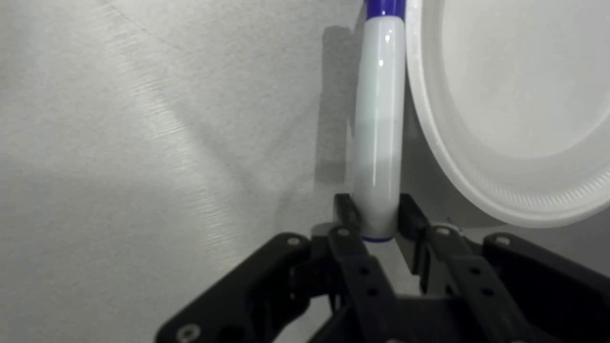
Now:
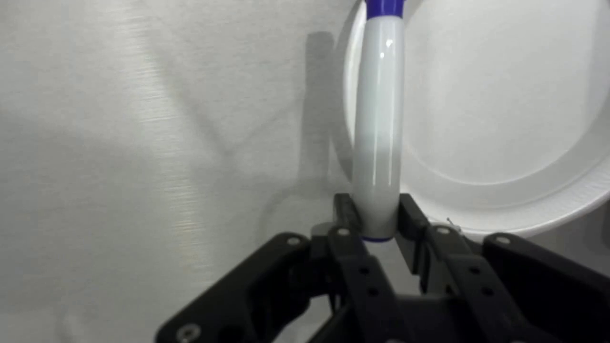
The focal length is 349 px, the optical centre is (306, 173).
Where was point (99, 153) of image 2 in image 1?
[111, 179]
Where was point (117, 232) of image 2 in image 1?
[144, 256]
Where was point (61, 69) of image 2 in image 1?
[58, 100]
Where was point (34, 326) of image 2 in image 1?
out of view
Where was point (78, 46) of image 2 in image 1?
[70, 74]
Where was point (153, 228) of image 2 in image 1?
[178, 247]
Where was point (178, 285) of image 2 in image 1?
hidden
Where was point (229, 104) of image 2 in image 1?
[232, 105]
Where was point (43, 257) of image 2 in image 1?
[77, 291]
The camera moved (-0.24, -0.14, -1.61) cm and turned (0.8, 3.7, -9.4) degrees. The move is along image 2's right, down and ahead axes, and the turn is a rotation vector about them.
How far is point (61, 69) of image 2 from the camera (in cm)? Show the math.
Same point in image 1: (58, 100)
Lens distortion: small
With the camera's turn undone = (58, 100) rotated by (-0.8, -3.7, 9.4) degrees = (39, 58)
Disparity in x = 39 − 61 = -22 px
Pixels from centre = 39 − 306 = -267 px
Depth = (focal length × move right − pixels from centre × move ahead) / disparity = (349 × (-0.24) − (-267) × (-1.61)) / (-22) = (-83.76 − 429.87) / (-22) = -513.63 / (-22) = 23.3 cm
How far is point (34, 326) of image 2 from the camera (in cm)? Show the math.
Same point in image 1: out of view, so can't triangulate
Depth by eye ≈ 29.2 cm
